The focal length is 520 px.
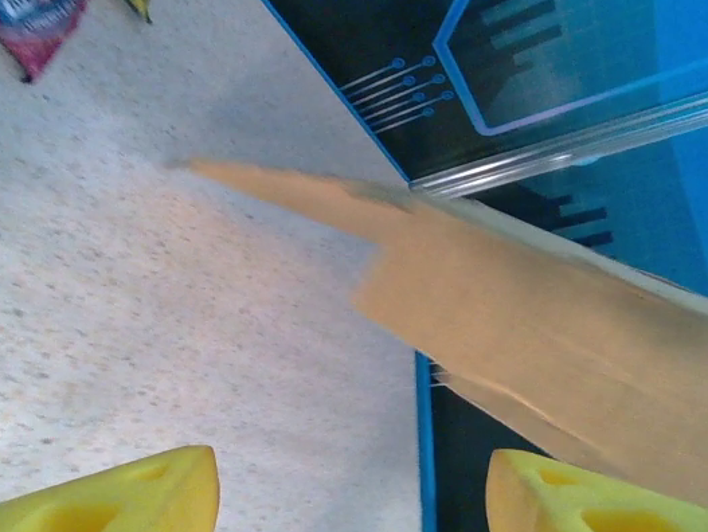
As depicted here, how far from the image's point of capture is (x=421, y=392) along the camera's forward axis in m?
0.808

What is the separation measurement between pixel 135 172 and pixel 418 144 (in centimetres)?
59.3

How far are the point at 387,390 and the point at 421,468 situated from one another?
167mm

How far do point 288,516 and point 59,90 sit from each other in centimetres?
38.2

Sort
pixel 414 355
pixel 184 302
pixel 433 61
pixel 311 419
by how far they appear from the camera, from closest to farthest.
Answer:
1. pixel 184 302
2. pixel 311 419
3. pixel 433 61
4. pixel 414 355

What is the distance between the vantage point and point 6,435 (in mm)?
268

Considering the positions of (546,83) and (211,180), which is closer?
(211,180)

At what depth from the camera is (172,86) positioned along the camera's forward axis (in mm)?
447

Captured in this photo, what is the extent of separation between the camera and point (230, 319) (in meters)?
0.447

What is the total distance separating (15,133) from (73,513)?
317mm

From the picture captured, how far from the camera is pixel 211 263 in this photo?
0.440 metres

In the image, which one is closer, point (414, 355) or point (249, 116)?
point (249, 116)

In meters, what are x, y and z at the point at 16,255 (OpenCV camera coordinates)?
(-0.195, -0.006, 0.296)

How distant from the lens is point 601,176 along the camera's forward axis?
2.777 ft

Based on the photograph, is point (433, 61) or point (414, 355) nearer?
point (433, 61)

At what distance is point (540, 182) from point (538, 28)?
0.272 metres

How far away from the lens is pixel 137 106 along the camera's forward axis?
15.96 inches

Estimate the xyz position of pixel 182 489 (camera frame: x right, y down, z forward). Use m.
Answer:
(-0.025, 0.032, 0.074)

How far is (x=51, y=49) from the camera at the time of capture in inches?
12.68

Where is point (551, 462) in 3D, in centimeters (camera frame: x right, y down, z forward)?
(3.2, 3.1, 8.3)

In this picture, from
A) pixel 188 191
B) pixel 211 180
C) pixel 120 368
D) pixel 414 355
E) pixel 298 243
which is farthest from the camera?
pixel 414 355

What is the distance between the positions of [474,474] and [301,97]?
57.6cm

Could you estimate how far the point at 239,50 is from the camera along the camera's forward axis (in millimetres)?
550
